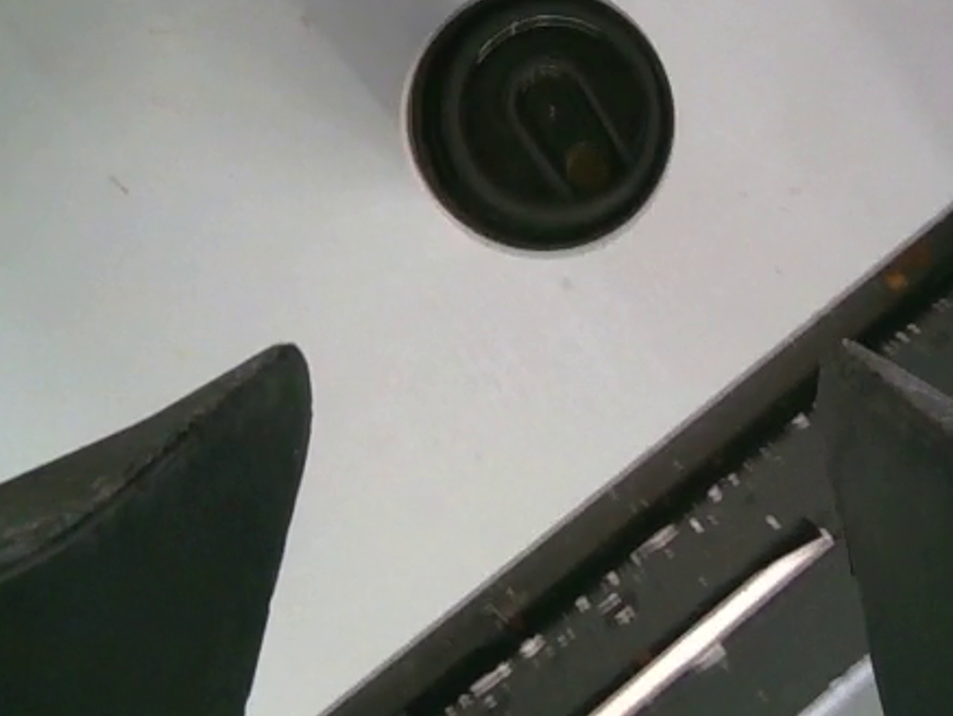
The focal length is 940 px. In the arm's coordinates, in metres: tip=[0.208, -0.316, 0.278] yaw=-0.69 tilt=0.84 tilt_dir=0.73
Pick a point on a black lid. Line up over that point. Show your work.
Black lid: at (537, 97)
Going straight down, the gripper lands at: (466, 265)
Gap right in the picture ~ 0.016 m
Gap up in the picture ~ 0.060 m
Picture right, in the arm's axes = (cos(yaw), sin(yaw)) = (cos(-0.69), sin(-0.69)) = (0.771, -0.637)
Picture up, in the arm's axes = (-sin(yaw), cos(yaw)) = (0.637, 0.771)
Move = gap right * picture right + gap up * picture up = 0.016 * (0.771, -0.637) + 0.060 * (0.637, 0.771) = (0.051, 0.036) m
Goal = tip + move = (0.208, -0.316) + (0.051, 0.036) = (0.259, -0.280) m
Length of the move = sqrt(0.051**2 + 0.036**2) = 0.062 m
Lined up to begin with (within 0.02 m)? 0.062 >= 0.02, so no
